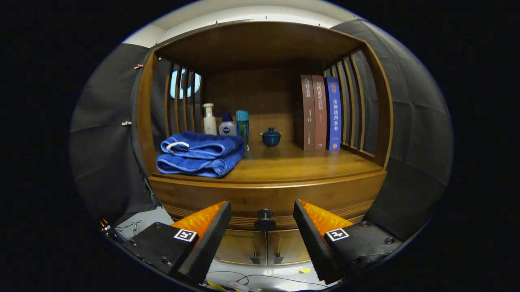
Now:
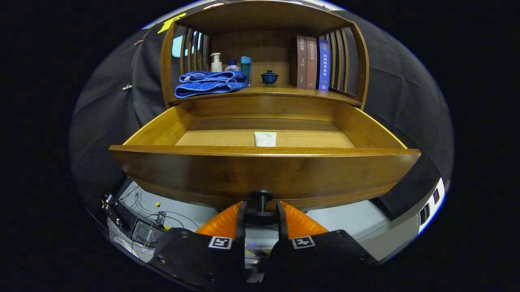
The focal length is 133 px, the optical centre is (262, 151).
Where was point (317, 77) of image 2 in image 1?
[327, 134]
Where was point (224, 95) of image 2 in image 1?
[212, 180]
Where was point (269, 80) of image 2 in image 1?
[270, 142]
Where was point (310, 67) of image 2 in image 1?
[319, 122]
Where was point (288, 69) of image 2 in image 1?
[292, 123]
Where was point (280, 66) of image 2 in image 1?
[282, 119]
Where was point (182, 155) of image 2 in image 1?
moved
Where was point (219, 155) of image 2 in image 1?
moved
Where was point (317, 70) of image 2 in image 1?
[327, 124]
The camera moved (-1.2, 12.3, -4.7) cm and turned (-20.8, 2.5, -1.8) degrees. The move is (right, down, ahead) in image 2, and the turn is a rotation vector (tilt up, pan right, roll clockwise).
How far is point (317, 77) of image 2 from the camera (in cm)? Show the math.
Match in image 1: (327, 134)
Lens distortion: too large to triangulate
Estimated depth ≈ 38.3 cm
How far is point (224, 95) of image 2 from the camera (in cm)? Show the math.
Match in image 1: (212, 180)
Lens distortion: too large to triangulate
Estimated depth ≈ 26.9 cm
